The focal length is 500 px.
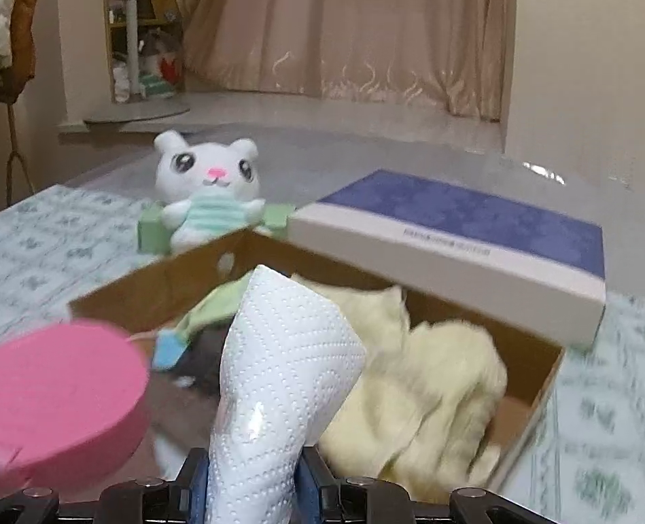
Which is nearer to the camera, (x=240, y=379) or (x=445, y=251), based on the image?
(x=240, y=379)

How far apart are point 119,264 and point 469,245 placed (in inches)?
15.97

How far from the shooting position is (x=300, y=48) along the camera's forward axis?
2042 millimetres

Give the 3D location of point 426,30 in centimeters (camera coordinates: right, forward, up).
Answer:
(43.7, 187.9, 93.8)

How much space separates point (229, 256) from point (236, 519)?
423mm

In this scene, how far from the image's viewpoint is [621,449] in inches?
13.18

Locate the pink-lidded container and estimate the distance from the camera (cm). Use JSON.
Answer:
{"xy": [54, 405], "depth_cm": 18.0}

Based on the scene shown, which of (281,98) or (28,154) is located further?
(281,98)

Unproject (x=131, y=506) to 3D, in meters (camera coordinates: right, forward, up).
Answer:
(-0.032, 0.076, -0.042)

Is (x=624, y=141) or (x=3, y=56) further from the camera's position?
(x=624, y=141)

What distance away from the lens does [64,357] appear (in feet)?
0.681

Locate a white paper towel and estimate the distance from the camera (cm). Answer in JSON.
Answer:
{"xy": [274, 398], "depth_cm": 13.4}

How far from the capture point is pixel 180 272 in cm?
46.9

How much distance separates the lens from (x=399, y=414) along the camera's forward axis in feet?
0.957

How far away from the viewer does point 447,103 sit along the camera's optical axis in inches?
75.67

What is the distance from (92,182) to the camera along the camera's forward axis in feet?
2.791

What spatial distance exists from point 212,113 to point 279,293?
1.672 m

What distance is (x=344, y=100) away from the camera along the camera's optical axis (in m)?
2.003

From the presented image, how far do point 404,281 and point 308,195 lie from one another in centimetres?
32.3
